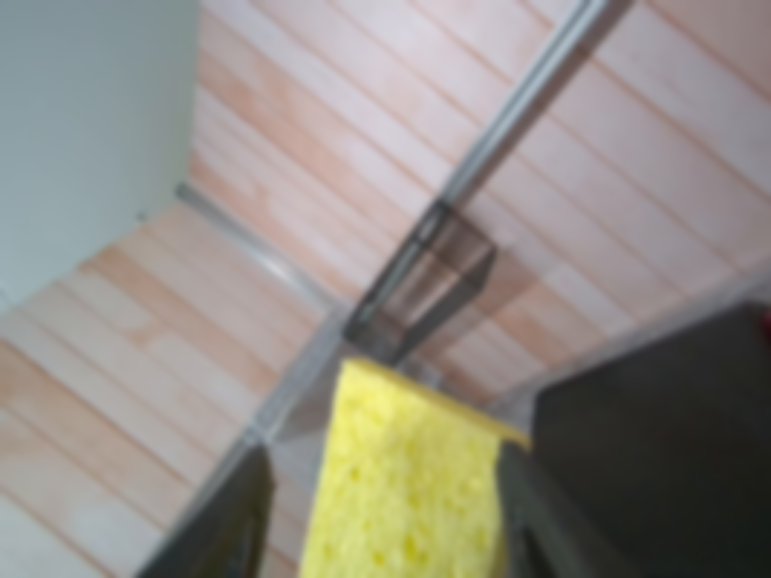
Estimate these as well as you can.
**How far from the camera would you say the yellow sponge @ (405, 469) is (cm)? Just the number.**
12

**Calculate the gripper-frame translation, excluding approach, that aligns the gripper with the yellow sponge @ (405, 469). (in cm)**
right by 1; down by 2

